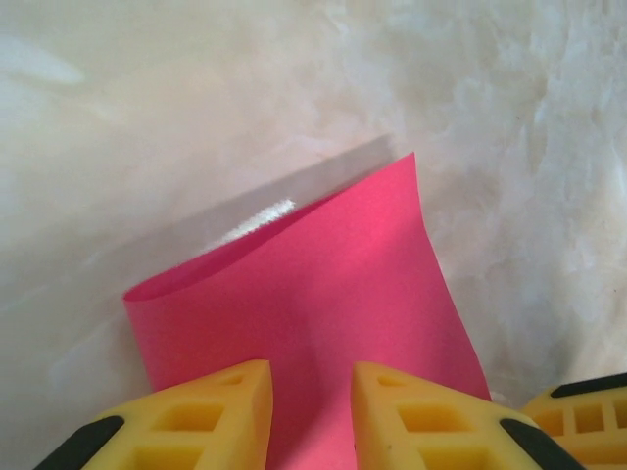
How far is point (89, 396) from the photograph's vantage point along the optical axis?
0.077m

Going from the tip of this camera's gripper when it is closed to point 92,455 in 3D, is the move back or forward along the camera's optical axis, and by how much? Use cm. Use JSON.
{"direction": "back", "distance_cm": 4.0}

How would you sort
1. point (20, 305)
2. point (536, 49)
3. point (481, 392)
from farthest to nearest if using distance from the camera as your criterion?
point (536, 49)
point (481, 392)
point (20, 305)

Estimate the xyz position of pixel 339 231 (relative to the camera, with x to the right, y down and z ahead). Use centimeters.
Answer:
(0.9, -0.2, 11.0)

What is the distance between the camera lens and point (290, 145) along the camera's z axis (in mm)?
107

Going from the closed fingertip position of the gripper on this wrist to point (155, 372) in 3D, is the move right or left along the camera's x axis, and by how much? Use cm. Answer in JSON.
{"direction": "left", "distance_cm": 3.4}

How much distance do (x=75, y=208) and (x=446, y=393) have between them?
83 millimetres

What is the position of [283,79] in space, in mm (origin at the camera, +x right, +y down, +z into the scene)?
(-7, -44, 108)

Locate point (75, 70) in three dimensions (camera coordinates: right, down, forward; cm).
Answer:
(-4.9, -3.6, 8.1)

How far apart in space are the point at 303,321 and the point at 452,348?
0.058m

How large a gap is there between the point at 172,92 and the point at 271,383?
0.075 metres

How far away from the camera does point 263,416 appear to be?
84 millimetres

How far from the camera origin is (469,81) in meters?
0.150

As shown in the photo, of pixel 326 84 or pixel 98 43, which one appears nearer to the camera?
pixel 98 43

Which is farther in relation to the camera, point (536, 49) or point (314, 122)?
point (536, 49)

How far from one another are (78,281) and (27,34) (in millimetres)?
51

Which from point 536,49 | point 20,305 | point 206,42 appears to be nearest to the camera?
point 20,305

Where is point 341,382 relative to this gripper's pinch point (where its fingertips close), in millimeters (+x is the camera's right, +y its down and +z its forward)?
(9, 6, 13)

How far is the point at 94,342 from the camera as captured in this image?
7.8cm

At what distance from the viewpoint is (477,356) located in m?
0.136

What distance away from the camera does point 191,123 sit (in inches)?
3.67

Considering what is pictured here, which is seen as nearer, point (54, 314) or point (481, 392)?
point (54, 314)

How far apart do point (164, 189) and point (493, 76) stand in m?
0.142

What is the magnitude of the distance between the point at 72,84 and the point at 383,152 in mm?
86

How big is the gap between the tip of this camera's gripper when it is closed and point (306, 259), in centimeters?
3.0

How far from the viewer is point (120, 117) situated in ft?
0.279

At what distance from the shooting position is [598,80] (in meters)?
0.207
